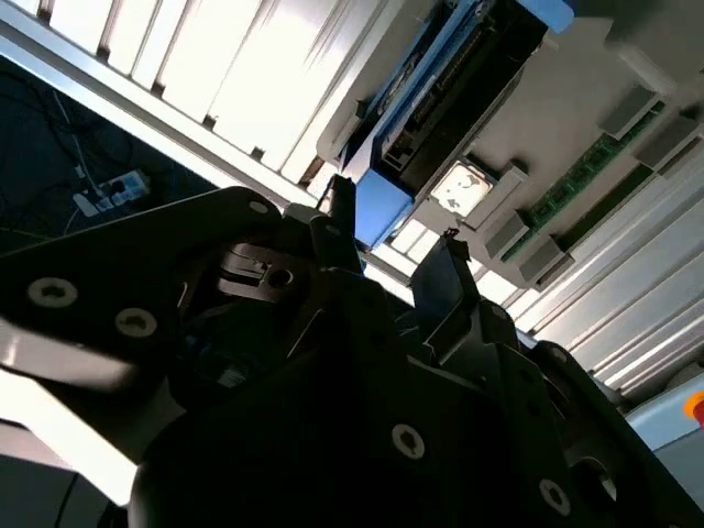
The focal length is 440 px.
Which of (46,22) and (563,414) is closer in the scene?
(563,414)

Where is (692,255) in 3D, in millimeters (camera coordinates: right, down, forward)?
(268, -5, 337)

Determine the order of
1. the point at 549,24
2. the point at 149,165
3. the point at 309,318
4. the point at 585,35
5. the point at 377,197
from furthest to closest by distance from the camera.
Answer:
the point at 149,165 > the point at 585,35 > the point at 377,197 > the point at 549,24 > the point at 309,318

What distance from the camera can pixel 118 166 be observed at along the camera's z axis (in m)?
1.20

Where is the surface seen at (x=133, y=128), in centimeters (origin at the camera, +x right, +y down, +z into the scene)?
(-15.8, -9.7, 31.4)

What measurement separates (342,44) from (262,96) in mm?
64

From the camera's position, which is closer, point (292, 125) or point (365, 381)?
point (365, 381)

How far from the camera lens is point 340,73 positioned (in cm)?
28.7

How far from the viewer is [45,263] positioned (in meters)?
0.07

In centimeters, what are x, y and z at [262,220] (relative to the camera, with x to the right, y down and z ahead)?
(-2.1, -1.0, 10.4)

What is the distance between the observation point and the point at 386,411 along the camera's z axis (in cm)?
6.8

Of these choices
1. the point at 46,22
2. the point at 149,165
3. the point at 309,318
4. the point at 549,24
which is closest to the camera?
the point at 309,318

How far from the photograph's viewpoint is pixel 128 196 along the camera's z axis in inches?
47.65

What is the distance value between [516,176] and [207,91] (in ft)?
0.72

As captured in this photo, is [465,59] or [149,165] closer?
[465,59]

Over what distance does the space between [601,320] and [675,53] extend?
0.28 metres

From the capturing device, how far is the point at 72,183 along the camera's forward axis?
1.23 m

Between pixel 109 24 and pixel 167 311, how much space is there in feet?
0.96

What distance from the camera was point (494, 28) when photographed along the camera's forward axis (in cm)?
13.4

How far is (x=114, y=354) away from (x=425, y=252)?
1.009 feet

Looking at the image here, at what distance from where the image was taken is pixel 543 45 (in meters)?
0.26

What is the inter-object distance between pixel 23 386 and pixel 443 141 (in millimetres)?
135

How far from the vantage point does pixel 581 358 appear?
397mm
